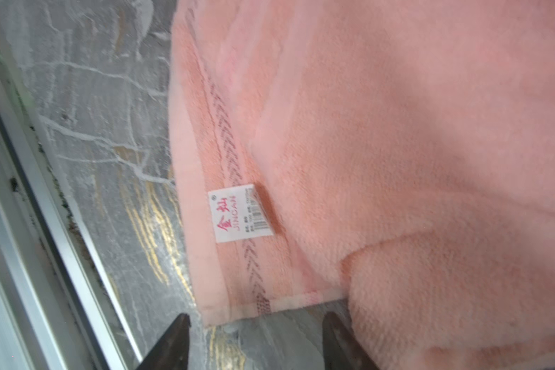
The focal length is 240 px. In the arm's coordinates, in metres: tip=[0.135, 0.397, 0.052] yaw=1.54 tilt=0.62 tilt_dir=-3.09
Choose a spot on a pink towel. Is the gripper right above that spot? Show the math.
Pink towel: pixel (410, 130)
Where the gripper would land: (258, 299)
Gap right in the image ≈ 0.075 m
Gap up in the image ≈ 0.080 m
Image right, in the arm's axes = (cos(yaw), sin(yaw)) = (cos(1.54), sin(1.54)) = (0.031, 1.000)
Image up, in the arm's axes = (-sin(yaw), cos(yaw)) = (-1.000, 0.031)
Move = gap right * image right + gap up * image up = 0.075 * (0.031, 1.000) + 0.080 * (-1.000, 0.031) = (-0.078, 0.077) m
Target = tip + move = (0.135, 0.397) + (-0.078, 0.077) = (0.057, 0.474) m
Length of the move = sqrt((-0.078)^2 + 0.077^2) = 0.110 m
Lined up (within 0.02 m)? 0.110 >= 0.02, so no
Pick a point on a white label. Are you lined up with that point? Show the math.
White label: pixel (239, 216)
Where the gripper would land: (258, 299)
Gap right in the image ≈ -0.010 m
Gap up in the image ≈ 0.043 m
Image right, in the arm's axes = (cos(yaw), sin(yaw)) = (cos(1.54), sin(1.54)) = (0.031, 1.000)
Image up, in the arm's axes = (-sin(yaw), cos(yaw)) = (-1.000, 0.031)
Move = gap right * image right + gap up * image up = -0.010 * (0.031, 1.000) + 0.043 * (-1.000, 0.031) = (-0.043, -0.009) m
Target = tip + move = (0.135, 0.397) + (-0.043, -0.009) = (0.092, 0.388) m
Length of the move = sqrt((-0.043)^2 + (-0.009)^2) = 0.044 m
Lined up (within 0.02 m)? 0.044 >= 0.02, so no
